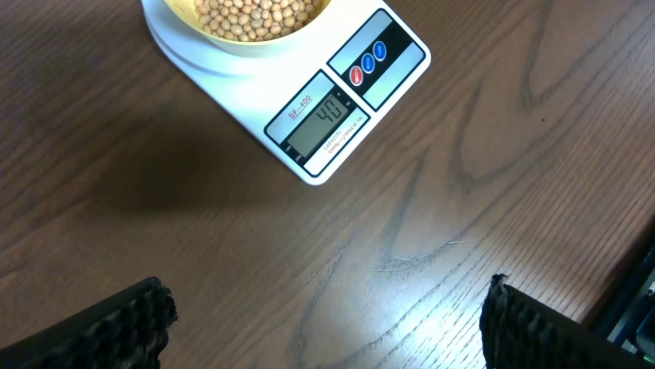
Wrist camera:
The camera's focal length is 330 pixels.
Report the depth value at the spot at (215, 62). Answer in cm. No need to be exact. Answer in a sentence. It's roughly 24 centimeters from the lens.
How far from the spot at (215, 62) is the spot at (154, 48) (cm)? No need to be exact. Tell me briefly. Best guess: 7 centimeters.
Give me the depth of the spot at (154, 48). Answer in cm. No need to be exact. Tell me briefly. About 27 centimeters.
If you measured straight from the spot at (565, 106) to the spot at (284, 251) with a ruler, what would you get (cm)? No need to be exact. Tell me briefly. 28 centimeters
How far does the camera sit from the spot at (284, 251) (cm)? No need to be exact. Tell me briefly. Roughly 27 centimeters from the viewpoint.
